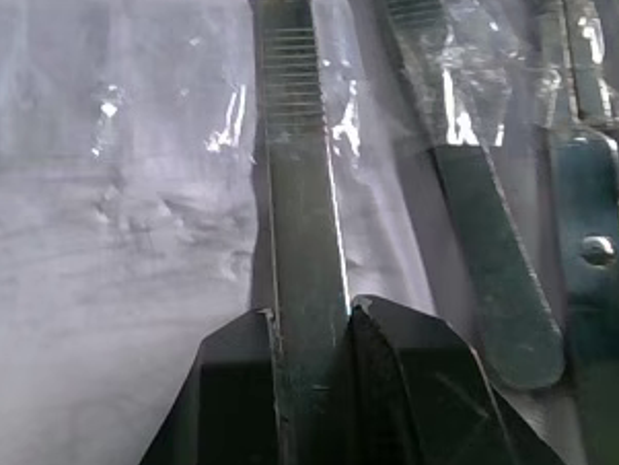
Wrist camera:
From the camera, how far is the slim steel scalpel handle at <288, 169>? Tell me briefly.
=> Roughly 4.8 inches.
When you look at this picture and think about how far things are from the camera, which would you say is nearer, point <270, 190> or point <38, 17>? Tell me briefly.
=> Point <270, 190>, by the look of it.
How far is it from the slim steel scalpel handle at <288, 169> over to point <142, 206>? Answer in a sentence.
=> The distance is about 0.9 inches.
Measure how far point <38, 17> and point <410, 147> are from each other. Answer in a sentence.
=> They're about 2.7 inches apart.
How far into the scene is point <410, 147>, counting from the camera? Tell me briefly.
=> About 5.1 inches from the camera.
